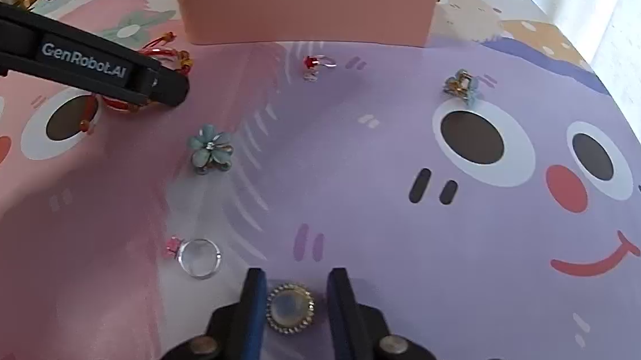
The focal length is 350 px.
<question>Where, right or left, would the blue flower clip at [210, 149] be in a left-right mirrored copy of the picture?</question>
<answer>right</answer>
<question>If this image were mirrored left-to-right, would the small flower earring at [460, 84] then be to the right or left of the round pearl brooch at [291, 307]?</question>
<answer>left</answer>
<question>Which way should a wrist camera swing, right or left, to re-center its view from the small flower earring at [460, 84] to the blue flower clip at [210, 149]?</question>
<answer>left</answer>
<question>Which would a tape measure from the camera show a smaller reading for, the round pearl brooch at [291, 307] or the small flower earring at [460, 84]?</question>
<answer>the round pearl brooch</answer>
